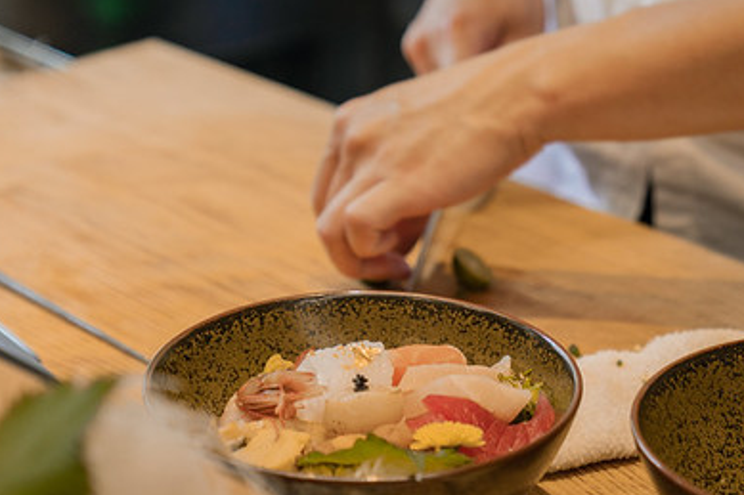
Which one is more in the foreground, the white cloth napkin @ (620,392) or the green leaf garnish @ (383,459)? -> The green leaf garnish
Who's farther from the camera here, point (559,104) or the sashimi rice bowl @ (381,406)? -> Point (559,104)
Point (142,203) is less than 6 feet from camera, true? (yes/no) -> Yes
